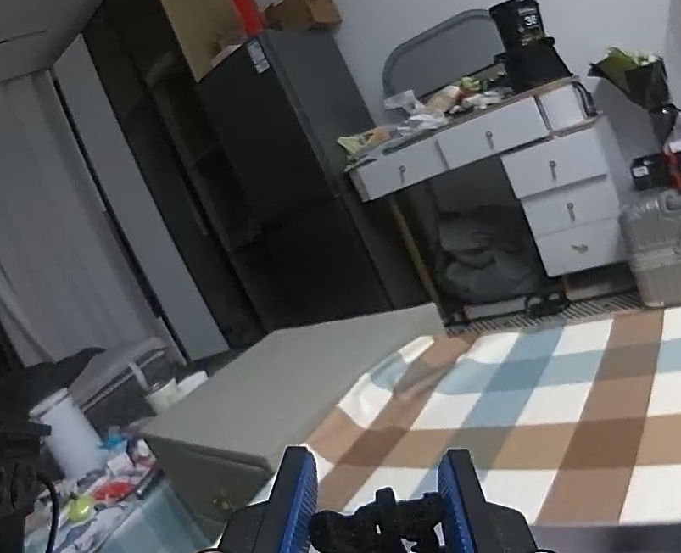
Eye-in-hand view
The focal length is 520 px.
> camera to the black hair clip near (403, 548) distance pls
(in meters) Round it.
Somewhere near 0.1 m.
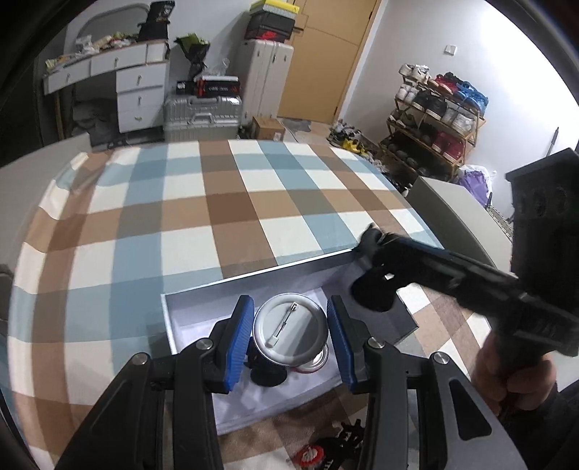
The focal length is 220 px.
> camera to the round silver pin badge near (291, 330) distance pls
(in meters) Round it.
Somewhere near 0.1 m.
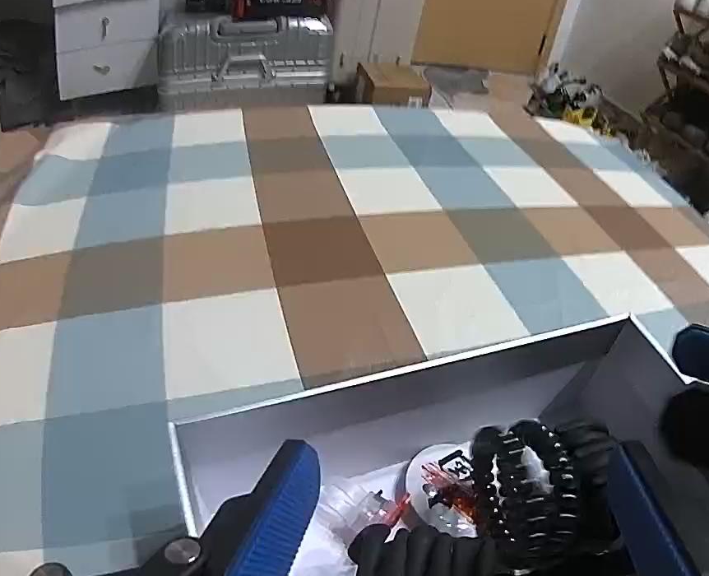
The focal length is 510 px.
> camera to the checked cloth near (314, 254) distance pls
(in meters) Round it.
Somewhere near 0.3 m.
